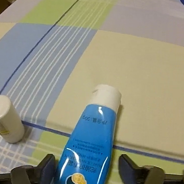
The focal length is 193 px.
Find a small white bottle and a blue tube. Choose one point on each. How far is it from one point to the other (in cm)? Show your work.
Small white bottle: at (4, 122), depth ≈ 15.2 cm
Blue tube: at (94, 130), depth ≈ 15.8 cm
Offset across the image ≈ 7.6 cm
Depth offset = 15.8 - 15.2 = 0.6 cm
Distance = √(offset across the image² + depth offset²) = √(7.6² + 0.6²) = 7.6 cm
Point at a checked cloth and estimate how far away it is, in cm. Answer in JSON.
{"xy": [138, 64], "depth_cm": 22.6}
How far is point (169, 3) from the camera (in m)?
0.319
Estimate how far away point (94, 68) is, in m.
0.225
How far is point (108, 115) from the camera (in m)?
0.161
